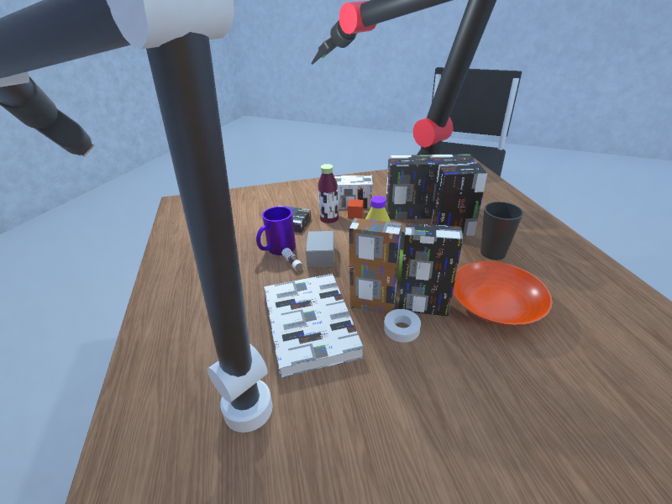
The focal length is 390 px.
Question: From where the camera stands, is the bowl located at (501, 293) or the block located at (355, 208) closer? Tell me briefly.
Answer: Going with the bowl.

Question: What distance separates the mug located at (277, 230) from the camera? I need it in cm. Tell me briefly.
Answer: Somewhere near 87.6 centimeters.

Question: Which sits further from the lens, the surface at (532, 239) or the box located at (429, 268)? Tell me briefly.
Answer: The surface at (532, 239) is further.

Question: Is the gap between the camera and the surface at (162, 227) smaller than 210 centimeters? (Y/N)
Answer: Y

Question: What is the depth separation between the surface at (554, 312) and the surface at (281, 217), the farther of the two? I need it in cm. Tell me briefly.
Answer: I'd say 19.4 centimeters.

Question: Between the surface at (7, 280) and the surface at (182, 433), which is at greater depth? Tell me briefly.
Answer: The surface at (7, 280) lies farther out.

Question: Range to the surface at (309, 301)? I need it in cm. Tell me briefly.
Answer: I'd say 74.6 centimeters.

